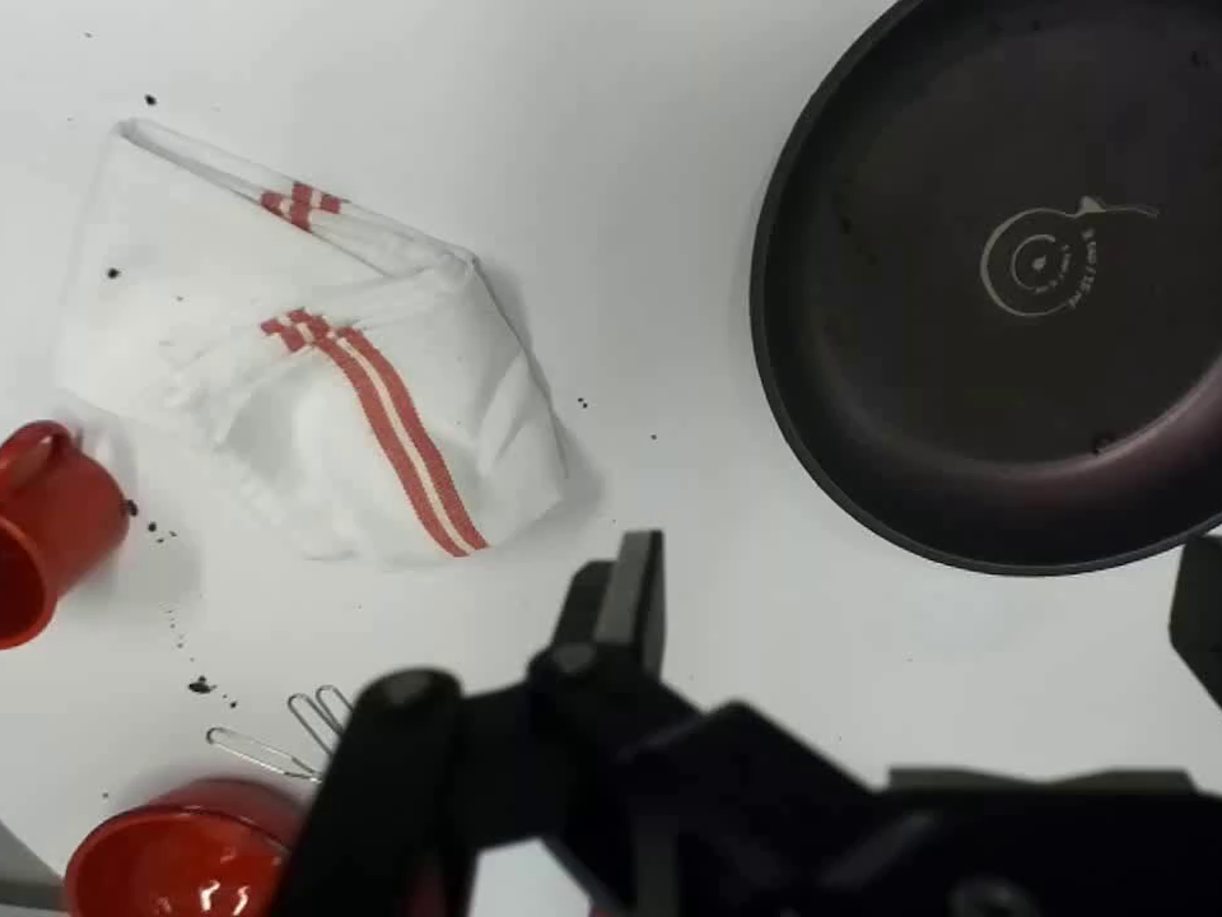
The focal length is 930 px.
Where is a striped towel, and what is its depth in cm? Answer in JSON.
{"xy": [289, 333], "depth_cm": 45.5}
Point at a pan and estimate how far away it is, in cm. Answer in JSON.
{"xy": [1104, 227], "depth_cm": 48.0}
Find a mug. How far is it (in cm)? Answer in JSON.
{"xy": [23, 517], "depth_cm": 46.5}
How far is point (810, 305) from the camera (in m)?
0.48
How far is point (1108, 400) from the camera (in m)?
0.52
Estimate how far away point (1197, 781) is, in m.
0.64
